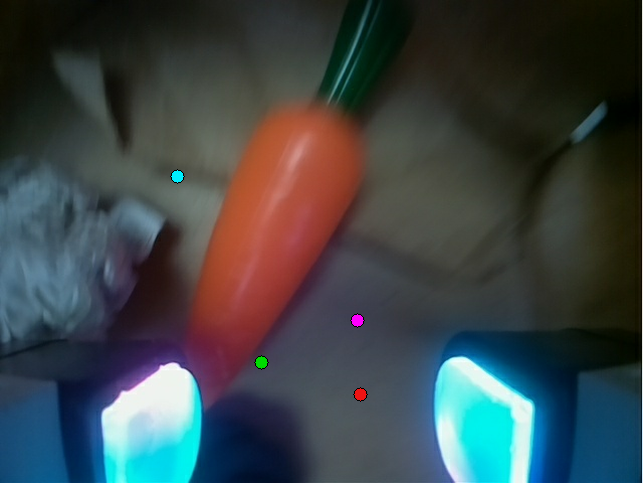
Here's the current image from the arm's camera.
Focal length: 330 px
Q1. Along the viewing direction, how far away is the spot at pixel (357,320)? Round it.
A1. Roughly 4 in from the viewpoint.

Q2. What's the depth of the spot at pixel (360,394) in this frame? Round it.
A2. Looks like 4 in.

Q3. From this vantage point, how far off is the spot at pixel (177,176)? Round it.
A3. Depth: 4 in.

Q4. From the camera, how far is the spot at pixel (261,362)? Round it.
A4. It's 4 in away.

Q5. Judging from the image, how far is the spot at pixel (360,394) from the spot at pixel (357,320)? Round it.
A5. That's roughly 1 in.

